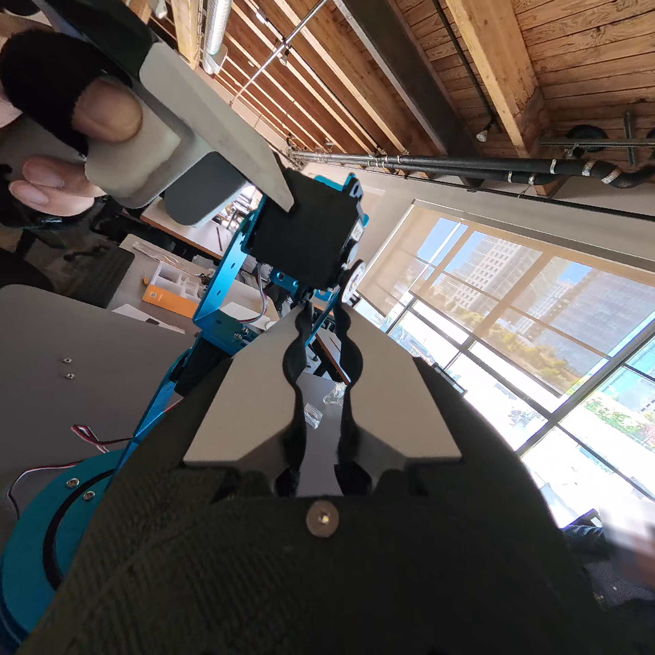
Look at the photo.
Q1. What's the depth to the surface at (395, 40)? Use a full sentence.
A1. The surface at (395, 40) sits 9.0 feet from the camera.

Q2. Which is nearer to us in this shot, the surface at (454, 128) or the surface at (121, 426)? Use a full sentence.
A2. For the surface at (454, 128) versus the surface at (121, 426), closer to the camera is the surface at (121, 426).

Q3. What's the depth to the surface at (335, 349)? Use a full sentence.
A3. In camera coordinates, the surface at (335, 349) has a depth of 7.5 feet.

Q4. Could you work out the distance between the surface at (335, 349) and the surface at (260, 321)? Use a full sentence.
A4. The Euclidean distance from the surface at (335, 349) to the surface at (260, 321) measures 3.2 feet.

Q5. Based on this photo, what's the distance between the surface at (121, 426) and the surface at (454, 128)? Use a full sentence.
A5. As the crow flies, the surface at (121, 426) to the surface at (454, 128) is 14.6 feet.

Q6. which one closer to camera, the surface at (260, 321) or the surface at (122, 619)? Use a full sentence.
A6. Of the surface at (260, 321) and the surface at (122, 619), the lower depth value goes to the surface at (122, 619).

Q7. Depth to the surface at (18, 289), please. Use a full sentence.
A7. From the lens, the surface at (18, 289) is about 1.3 feet away.

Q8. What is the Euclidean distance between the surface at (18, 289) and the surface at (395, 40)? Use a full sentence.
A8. distance from the surface at (18, 289) to the surface at (395, 40) is roughly 12.5 feet

